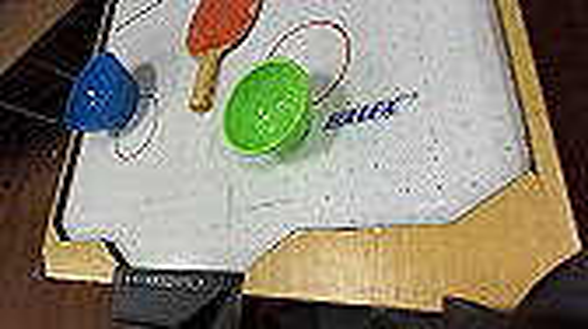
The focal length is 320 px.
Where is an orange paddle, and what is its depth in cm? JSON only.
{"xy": [222, 33], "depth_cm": 49.9}
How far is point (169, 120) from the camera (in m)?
0.526
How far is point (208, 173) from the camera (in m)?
0.433
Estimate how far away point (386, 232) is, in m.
0.258
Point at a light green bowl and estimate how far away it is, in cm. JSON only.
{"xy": [271, 106], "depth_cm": 38.5}
